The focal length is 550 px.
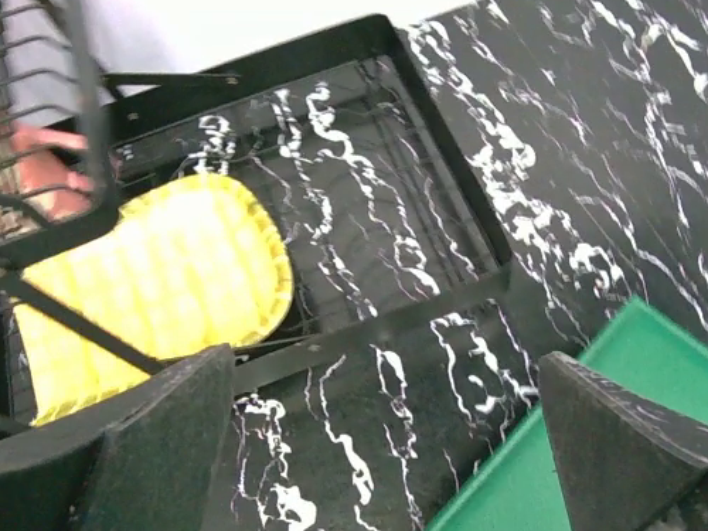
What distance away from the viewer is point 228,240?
1.526ft

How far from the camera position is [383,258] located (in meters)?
0.477

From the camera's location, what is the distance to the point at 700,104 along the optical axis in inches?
19.44

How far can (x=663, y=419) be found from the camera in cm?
9.0

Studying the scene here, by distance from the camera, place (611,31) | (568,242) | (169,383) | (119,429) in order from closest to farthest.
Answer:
1. (119,429)
2. (169,383)
3. (568,242)
4. (611,31)

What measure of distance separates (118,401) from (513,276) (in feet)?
1.280

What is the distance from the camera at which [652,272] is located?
0.432 m

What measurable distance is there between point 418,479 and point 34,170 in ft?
1.243

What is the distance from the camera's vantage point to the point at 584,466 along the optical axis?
110 millimetres

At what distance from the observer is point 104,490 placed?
8.2 centimetres

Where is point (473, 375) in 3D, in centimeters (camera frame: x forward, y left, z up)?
(42.0, -9.3, -8.6)

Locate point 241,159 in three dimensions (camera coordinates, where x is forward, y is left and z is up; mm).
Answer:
(547, 108, 102)

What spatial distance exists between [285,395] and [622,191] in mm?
335

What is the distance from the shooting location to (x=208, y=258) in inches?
18.38

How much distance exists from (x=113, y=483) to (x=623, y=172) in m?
0.493

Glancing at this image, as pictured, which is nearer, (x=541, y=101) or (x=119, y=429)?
(x=119, y=429)

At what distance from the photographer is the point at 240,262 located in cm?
45.5

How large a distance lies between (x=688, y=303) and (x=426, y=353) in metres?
0.212

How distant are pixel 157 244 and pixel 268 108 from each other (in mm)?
188

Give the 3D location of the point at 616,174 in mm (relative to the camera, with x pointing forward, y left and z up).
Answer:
(476, -233, 81)

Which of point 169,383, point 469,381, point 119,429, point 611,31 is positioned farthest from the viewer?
point 611,31

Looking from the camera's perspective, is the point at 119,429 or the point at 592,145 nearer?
the point at 119,429

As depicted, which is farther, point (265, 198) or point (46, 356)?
point (265, 198)
